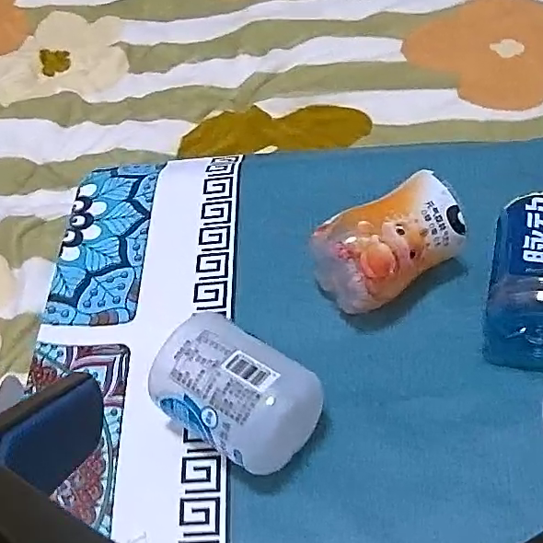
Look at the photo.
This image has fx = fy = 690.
(1) Is the width of the orange cartoon cup larger than 4 in?
A) No
B) Yes
Solution: A
(2) Identify the direction, left or right, in which the orange cartoon cup must move to be horizontally centred in the picture.
A) left
B) right
Solution: A
(3) Which way does the teal cloth @ [426, 460] have to go in the picture to reach the orange cartoon cup? Up or down?
A) down
B) up
Solution: B
